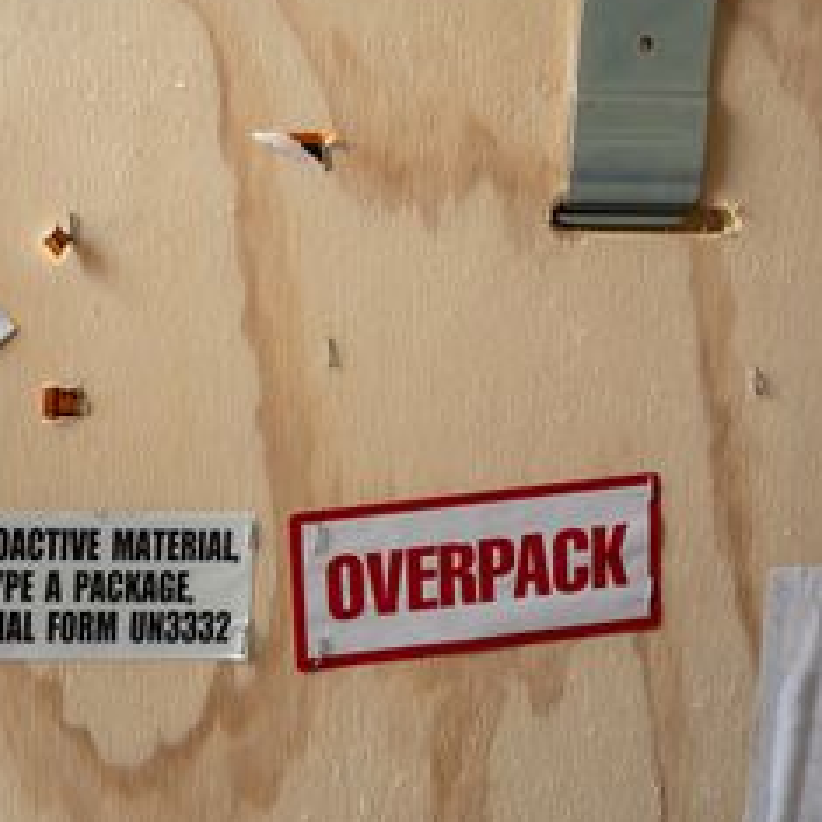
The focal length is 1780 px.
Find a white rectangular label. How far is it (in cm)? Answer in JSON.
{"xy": [473, 571], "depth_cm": 70.6}
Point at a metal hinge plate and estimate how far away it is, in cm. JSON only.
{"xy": [641, 75], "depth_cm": 67.8}
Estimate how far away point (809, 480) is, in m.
0.71
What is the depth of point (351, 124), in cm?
67.6
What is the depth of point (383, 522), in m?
0.70
